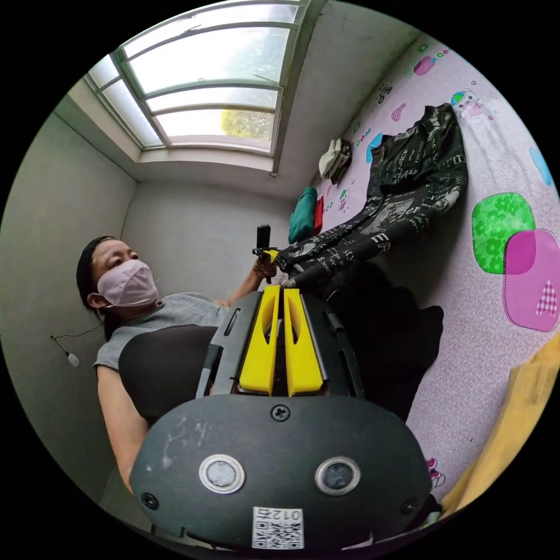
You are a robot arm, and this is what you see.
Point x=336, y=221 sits 84 centimeters from the camera.
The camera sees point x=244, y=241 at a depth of 215 centimeters.
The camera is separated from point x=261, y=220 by 215 centimeters.
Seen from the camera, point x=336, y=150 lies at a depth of 70 centimeters.
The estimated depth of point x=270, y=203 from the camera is 216 centimeters.
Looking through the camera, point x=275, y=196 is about 214 centimeters away.
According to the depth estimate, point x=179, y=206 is 191 centimeters from the camera.
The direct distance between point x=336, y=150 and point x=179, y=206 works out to 213 centimeters.
